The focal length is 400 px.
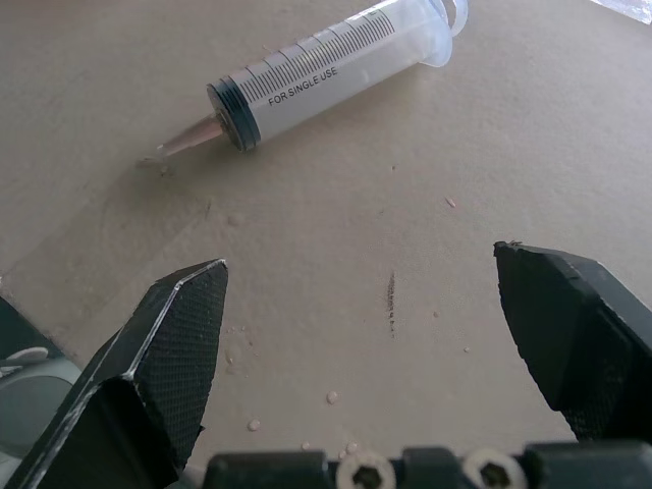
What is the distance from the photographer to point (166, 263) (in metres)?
0.185

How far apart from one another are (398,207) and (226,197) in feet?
0.293

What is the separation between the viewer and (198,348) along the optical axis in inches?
3.19

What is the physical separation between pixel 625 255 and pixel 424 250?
114 mm

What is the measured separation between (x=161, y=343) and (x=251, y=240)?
13.0cm

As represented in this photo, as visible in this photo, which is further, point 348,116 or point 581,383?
point 348,116

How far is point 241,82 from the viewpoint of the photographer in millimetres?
201

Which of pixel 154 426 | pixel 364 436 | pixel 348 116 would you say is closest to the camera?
pixel 154 426

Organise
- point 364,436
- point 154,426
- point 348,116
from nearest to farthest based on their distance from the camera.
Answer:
1. point 154,426
2. point 364,436
3. point 348,116

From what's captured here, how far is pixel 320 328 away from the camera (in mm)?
183

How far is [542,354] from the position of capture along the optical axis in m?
0.079

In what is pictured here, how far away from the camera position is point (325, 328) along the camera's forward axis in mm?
183

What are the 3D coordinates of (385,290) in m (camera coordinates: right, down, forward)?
(0.031, 0.022, 0.192)

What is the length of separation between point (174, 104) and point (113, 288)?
10.8 centimetres

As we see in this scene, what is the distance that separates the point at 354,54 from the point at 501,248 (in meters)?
0.166

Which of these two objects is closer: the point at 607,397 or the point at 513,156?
the point at 607,397

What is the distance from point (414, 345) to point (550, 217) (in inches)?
4.38

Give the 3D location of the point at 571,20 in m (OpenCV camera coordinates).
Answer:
(0.183, -0.163, 0.288)

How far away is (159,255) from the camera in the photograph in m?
0.185

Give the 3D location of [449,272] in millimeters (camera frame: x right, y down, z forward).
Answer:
(64, 14, 199)

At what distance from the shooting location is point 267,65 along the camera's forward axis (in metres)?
0.207

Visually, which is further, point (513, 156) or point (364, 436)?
point (513, 156)

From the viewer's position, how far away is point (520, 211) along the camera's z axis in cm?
22.0
